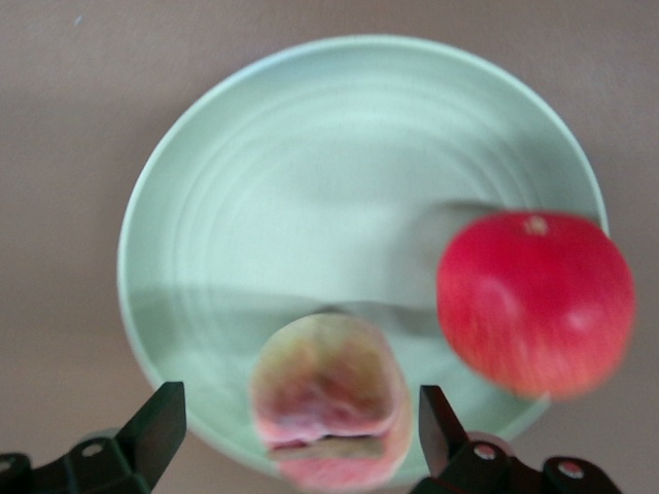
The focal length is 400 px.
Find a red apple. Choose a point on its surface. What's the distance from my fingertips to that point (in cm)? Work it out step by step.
Where the fingertips would meet: pixel (305, 393), depth ≈ 16.4 cm
Red apple: pixel (535, 300), depth ≈ 14.1 cm
Forward = object depth − fingertip depth = 14.1 − 16.4 = -2.3 cm
Right of the fingertips ≈ 8.3 cm
Down from the fingertips ≈ -4.1 cm
Straight-line distance = √(forward² + right² + down²) = √((-2.3)² + 8.3² + (-4.1)²) = 9.5 cm
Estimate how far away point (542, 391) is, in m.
0.154
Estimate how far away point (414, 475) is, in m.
0.226
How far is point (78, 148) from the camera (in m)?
0.187
